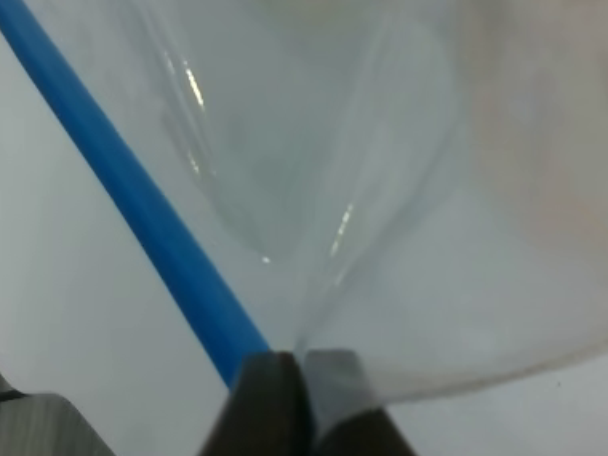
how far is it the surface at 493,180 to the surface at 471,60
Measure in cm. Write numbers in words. Three centimetres.
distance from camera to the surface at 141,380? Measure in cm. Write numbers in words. Thirty-five centimetres.
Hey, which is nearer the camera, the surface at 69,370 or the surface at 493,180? The surface at 493,180.
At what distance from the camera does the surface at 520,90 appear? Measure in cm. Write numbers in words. Twenty-three centimetres.
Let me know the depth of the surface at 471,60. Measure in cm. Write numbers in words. Twenty-four centimetres.
